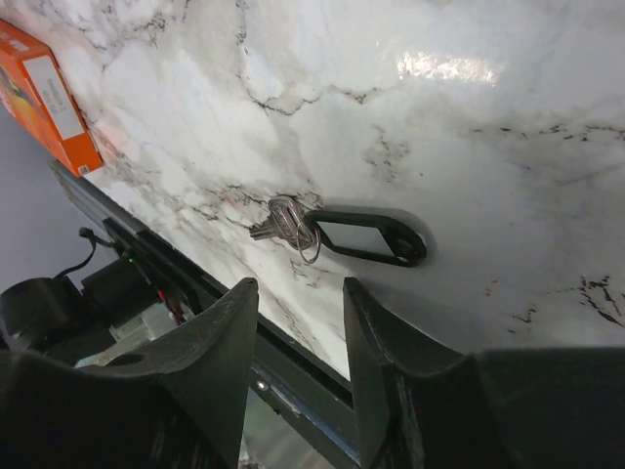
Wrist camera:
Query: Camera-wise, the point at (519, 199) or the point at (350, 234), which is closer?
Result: the point at (519, 199)
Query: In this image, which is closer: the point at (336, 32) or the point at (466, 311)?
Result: the point at (336, 32)
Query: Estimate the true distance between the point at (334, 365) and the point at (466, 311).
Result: around 4.4 inches
